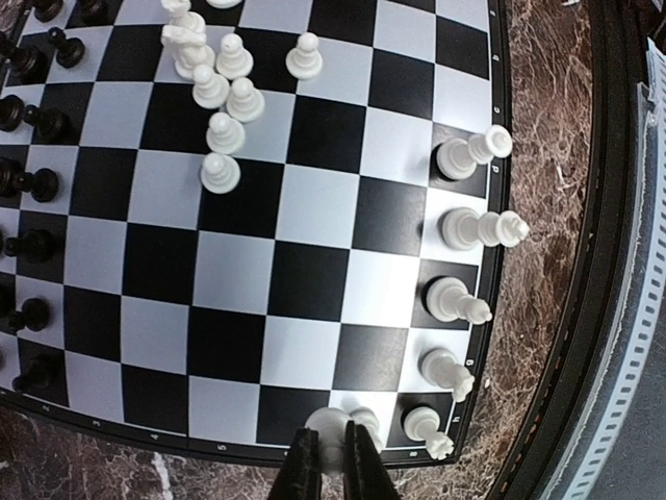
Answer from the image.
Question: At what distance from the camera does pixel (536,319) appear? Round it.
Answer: 18 cm.

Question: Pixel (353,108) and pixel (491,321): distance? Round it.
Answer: 12 cm.

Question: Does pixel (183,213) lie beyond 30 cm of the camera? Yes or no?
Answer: No.

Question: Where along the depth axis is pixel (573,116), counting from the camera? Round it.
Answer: 18 cm.

